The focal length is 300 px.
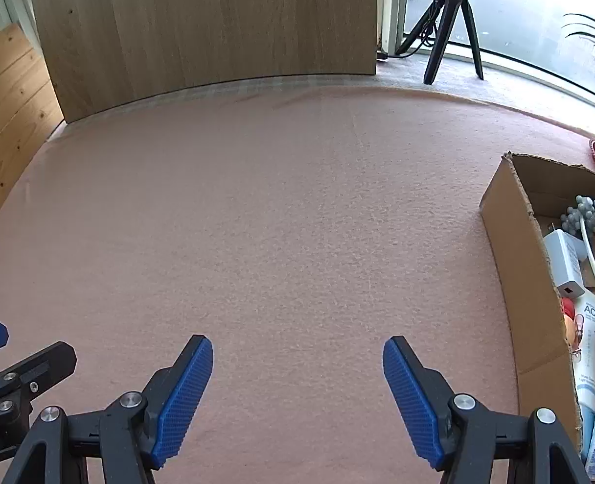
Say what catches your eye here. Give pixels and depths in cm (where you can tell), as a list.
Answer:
- tripod (451, 19)
- cardboard box (505, 234): 18.5 cm
- white charger (563, 264)

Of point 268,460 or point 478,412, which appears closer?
point 478,412

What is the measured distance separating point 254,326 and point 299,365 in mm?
39

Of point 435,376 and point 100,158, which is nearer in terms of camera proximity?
point 435,376

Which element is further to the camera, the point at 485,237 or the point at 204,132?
the point at 204,132

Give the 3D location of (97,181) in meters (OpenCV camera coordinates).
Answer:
(-0.235, -0.076, 0.296)

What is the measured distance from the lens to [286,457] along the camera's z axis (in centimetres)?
14.2

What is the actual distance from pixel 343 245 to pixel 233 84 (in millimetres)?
316

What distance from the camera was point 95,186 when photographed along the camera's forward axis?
0.290 metres

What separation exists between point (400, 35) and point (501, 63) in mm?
231

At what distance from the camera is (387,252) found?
21.6 cm

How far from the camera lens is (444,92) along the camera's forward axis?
1.180 ft

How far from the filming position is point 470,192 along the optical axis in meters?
0.246

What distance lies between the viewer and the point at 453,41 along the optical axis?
1.455ft

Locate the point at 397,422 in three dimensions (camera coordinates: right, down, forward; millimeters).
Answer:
(60, 106, 149)

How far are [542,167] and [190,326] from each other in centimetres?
30.4

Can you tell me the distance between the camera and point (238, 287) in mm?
208

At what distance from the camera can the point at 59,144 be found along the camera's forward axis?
0.374 m
